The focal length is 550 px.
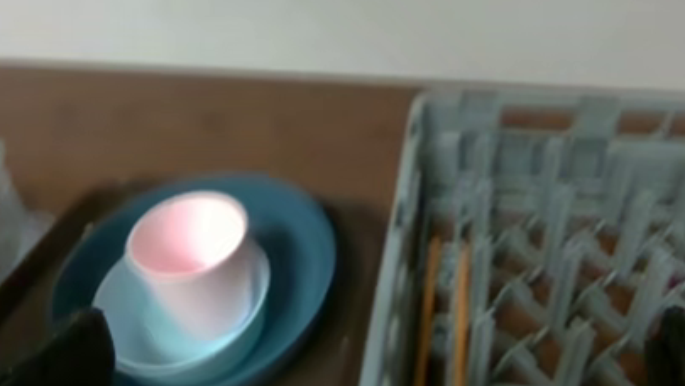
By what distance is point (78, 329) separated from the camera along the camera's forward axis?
90mm

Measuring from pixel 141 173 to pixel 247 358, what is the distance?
26.7 centimetres

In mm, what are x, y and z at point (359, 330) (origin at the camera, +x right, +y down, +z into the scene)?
(13, 99, 404)

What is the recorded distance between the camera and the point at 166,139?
611mm

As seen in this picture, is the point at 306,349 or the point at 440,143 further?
the point at 440,143

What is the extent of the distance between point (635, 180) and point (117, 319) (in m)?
0.41

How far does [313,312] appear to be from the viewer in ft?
1.19

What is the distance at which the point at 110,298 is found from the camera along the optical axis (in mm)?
399

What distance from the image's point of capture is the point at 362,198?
1.643 feet

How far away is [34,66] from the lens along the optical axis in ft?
2.54

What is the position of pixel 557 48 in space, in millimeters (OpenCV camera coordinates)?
(235, -158, 578)

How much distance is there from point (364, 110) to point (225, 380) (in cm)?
34.1

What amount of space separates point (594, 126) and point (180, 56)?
1.683ft

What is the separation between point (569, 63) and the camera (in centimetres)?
58.7

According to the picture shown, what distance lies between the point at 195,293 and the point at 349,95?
35.4cm

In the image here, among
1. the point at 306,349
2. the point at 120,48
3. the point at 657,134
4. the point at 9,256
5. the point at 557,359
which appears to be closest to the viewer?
the point at 557,359

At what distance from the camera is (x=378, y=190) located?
0.52 metres

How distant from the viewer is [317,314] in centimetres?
36.6

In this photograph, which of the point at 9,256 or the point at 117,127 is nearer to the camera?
the point at 9,256

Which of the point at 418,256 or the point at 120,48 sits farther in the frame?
the point at 120,48

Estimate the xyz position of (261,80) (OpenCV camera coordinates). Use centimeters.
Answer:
(-10.1, -14.1, 68.7)

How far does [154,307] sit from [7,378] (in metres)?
0.37

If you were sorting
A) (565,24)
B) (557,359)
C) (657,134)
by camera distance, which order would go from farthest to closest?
(565,24) → (657,134) → (557,359)
